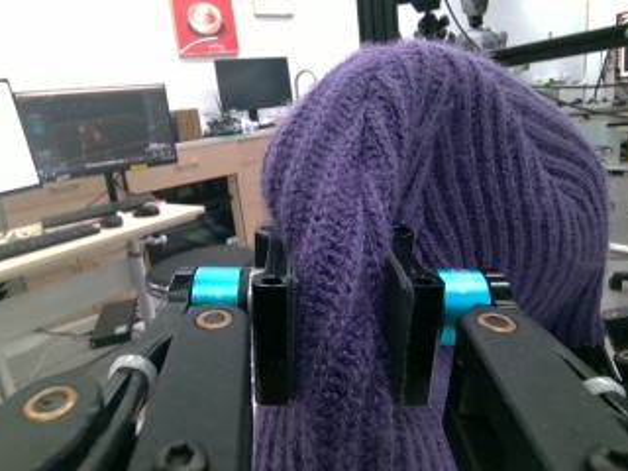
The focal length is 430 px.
the spot at (205, 138)-the spot at (138, 265) closer to camera: The spot at (138, 265).
3D dist the spot at (205, 138) to the spot at (193, 124): 0.4 feet.
d(the spot at (138, 265), the spot at (36, 24)): 5.9 feet.
Euclidean distance the spot at (199, 238) to the spot at (627, 230): 8.8 feet.
sensor-to-spot at (36, 24) distance: 8.0 feet.
